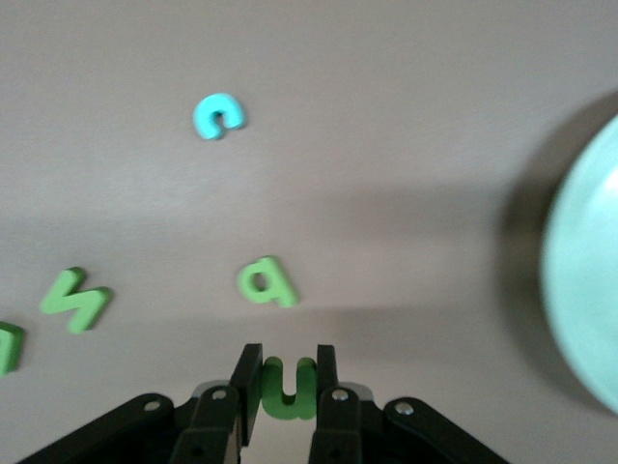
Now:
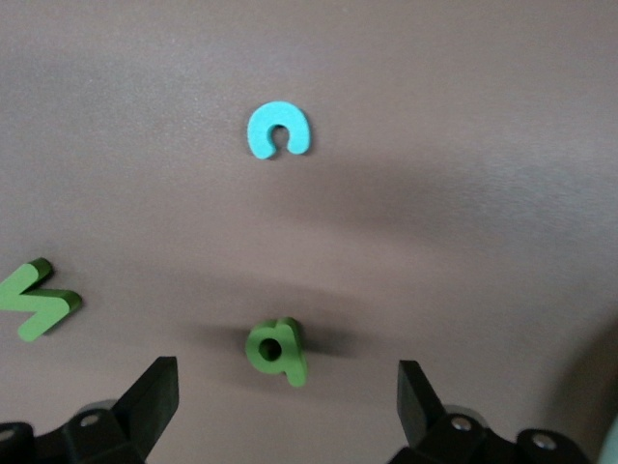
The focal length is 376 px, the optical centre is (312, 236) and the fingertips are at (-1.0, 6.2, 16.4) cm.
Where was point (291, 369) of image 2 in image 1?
[280, 294]
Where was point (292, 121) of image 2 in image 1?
[227, 106]
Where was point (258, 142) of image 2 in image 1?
[205, 126]
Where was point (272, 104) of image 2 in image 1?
[210, 97]
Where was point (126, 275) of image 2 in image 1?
[140, 261]
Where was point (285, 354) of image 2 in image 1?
[272, 281]
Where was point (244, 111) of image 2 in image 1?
[190, 107]
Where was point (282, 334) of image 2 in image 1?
[265, 266]
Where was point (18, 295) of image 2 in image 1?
[63, 297]
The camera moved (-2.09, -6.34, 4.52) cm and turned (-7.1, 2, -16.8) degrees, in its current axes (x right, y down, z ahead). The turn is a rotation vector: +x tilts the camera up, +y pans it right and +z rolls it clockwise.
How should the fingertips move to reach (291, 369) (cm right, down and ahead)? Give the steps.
In image 1: (280, 294)
Lens distortion: small
Corrected for the turn = (280, 294) rotated by (7.1, -2, 16.8) degrees = (259, 234)
Parallax in y = 234 - 369 = -135 px
Pixels from centre = 234 - 236 = -2 px
Depth = (focal length · move down - pixels from centre · move ahead) / parallax = (376 · (-6.34) - (-2) · 4.52) / (-135) = (-2383.84 - (-9.04)) / (-135) = -2374.8 / (-135) = 17.6 cm
Right of the camera = (x - centre x) · depth / focal length = (291 - 312) · 17.6 / 376 = -1.0 cm
Down from the camera = (y - centre y) · depth / focal length = (369 - 236) · 17.6 / 376 = 6.2 cm
Offset = (right, down, depth) - fingertips = (-1.0, 6.2, 17.6) - (-1.0, 6.2, 16.4) = (0.0, 0.0, 1.2) cm
Between the fingers? maybe
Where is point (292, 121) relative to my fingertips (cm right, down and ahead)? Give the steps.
In image 1: (227, 106)
Lens distortion: small
Corrected for the turn = (227, 106) rotated by (7.1, -2, 16.8) degrees = (259, 28)
Parallax in y = 28 - 121 = -93 px
Pixels from centre = 28 - 236 = -208 px
Depth = (focal length · move down - pixels from centre · move ahead) / parallax = (376 · (-6.34) - (-208) · 4.52) / (-93) = (-2383.84 - (-940.16)) / (-93) = -1443.68 / (-93) = 15.5 cm
Right of the camera = (x - centre x) · depth / focal length = (292 - 312) · 15.5 / 376 = -0.8 cm
Down from the camera = (y - centre y) · depth / focal length = (121 - 236) · 15.5 / 376 = -4.7 cm
Offset = (right, down, depth) - fingertips = (-0.8, -4.7, 15.5) - (-1.0, 6.2, 16.4) = (0.2, -10.9, -0.9) cm
Between the fingers? no
